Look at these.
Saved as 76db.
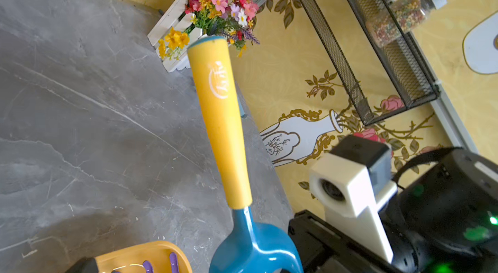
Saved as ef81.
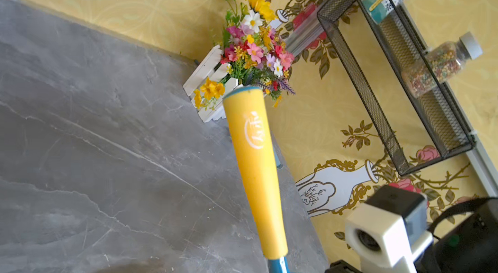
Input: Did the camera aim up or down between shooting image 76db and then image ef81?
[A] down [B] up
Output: B
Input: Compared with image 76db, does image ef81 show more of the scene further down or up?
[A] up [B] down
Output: A
